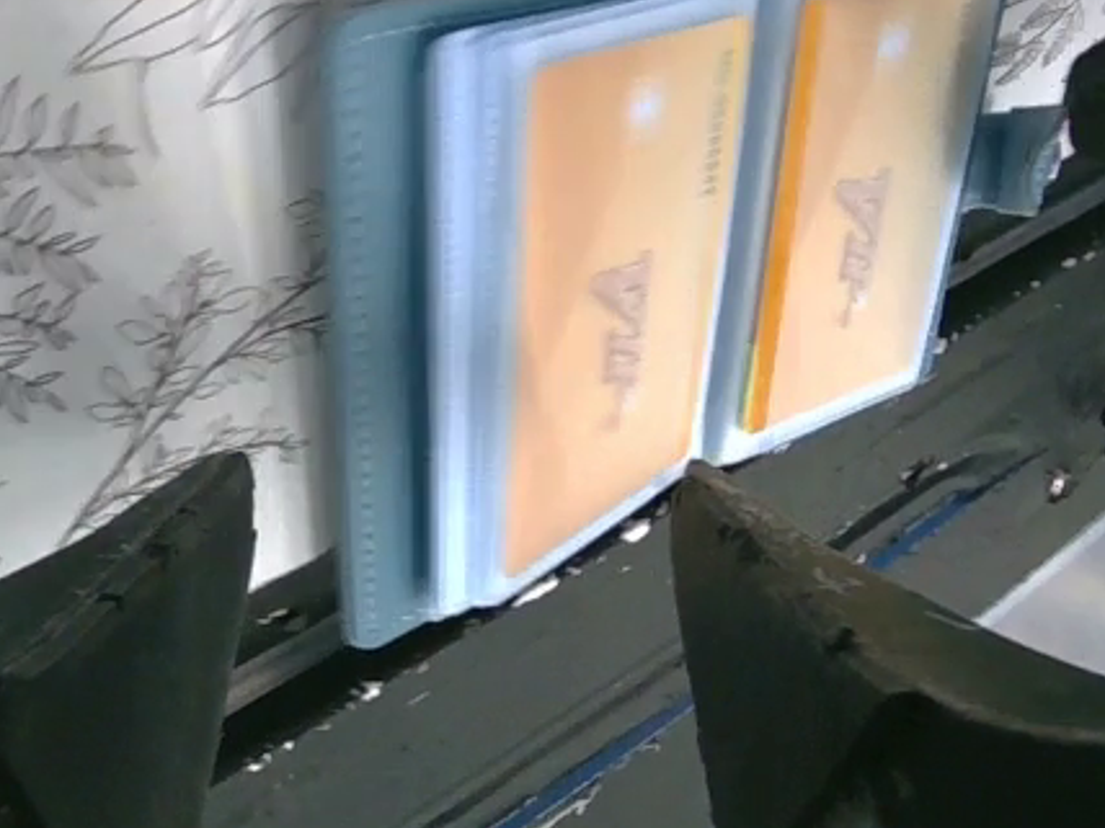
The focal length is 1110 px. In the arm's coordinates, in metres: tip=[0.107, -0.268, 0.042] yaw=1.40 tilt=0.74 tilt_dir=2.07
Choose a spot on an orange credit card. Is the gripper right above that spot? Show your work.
Orange credit card: at (636, 109)
Going straight down, the gripper lands at: (368, 414)
Gap right in the picture: about 0.043 m
Gap up in the picture: about 0.041 m
Picture right, in the arm's axes = (cos(yaw), sin(yaw)) = (cos(1.40), sin(1.40)) = (0.170, 0.985)
Picture up, in the arm's axes = (-sin(yaw), cos(yaw)) = (-0.985, 0.170)
Move = gap right * picture right + gap up * picture up = 0.043 * (0.170, 0.985) + 0.041 * (-0.985, 0.170) = (-0.033, 0.049) m
Target = tip + move = (0.107, -0.268) + (-0.033, 0.049) = (0.074, -0.219) m
Distance to move = sqrt((-0.033)^2 + 0.049^2) = 0.059 m
Lined up (within 0.02 m)? 0.059 >= 0.02, so no
